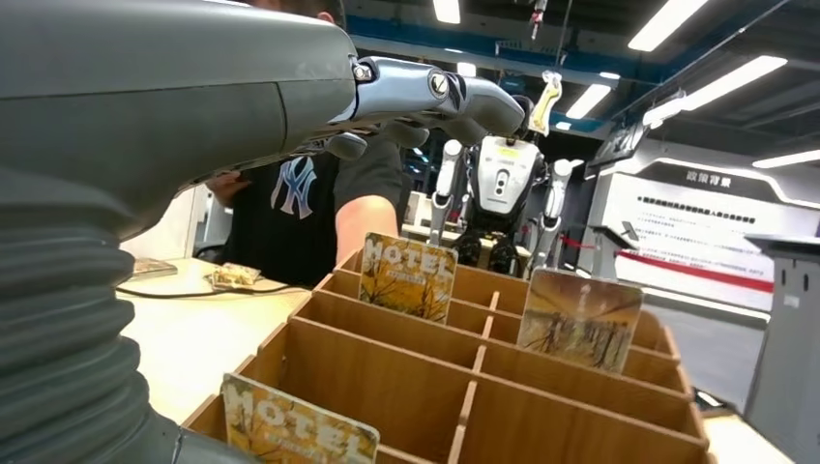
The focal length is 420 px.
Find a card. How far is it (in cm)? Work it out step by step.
Location: (408, 266)
Edges: (362, 266), (451, 287)
Span in the image = √((451 - 362)² + (287 - 266)²) = 91 px
Physical span ≈ 5.6 cm
Distance from the camera = focal length × physical span / span in the image = 420 × 5.6 / 91 = 25.8 cm
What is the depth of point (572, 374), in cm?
21.5
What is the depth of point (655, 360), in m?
0.229
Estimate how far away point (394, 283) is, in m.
0.253
